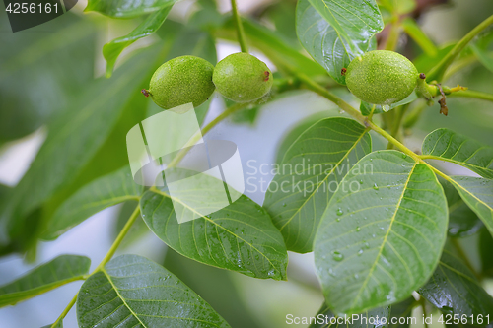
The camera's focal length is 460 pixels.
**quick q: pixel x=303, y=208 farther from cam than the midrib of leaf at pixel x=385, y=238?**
Yes

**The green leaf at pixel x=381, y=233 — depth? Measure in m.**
About 0.212 metres

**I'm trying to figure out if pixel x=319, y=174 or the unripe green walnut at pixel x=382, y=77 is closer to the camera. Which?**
The unripe green walnut at pixel x=382, y=77

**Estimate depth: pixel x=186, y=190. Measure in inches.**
About 11.6 inches

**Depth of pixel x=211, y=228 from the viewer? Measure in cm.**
About 26.8 centimetres

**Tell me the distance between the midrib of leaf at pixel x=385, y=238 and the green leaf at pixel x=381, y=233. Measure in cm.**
About 0.3 centimetres

